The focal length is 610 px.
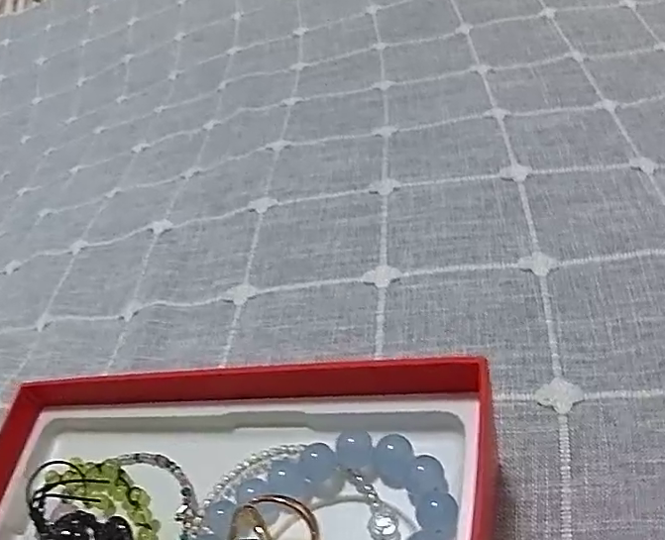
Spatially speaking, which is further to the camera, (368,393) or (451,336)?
(451,336)

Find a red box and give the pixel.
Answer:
(250, 376)

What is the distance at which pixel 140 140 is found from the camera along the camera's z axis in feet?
1.719

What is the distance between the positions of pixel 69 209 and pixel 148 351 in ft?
0.766

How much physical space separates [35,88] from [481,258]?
680mm

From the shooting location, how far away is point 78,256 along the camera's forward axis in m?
0.401

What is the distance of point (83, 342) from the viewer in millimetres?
326

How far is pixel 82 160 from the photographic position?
546 mm

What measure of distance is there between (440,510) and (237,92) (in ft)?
1.441

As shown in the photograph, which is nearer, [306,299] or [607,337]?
[607,337]

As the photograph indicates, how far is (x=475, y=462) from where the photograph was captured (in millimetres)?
159

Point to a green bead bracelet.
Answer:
[101, 480]

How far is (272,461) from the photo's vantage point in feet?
0.586

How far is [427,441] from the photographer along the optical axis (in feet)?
0.552

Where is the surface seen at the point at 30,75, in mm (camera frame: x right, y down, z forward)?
(-392, -288, 741)

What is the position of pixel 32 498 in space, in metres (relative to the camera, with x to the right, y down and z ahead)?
(-0.110, 0.084, 0.195)

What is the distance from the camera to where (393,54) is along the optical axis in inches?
18.81

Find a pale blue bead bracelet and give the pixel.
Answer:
(428,509)

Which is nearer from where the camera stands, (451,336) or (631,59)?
(451,336)

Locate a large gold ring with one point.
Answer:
(284, 539)

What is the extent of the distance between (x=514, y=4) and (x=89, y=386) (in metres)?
0.446
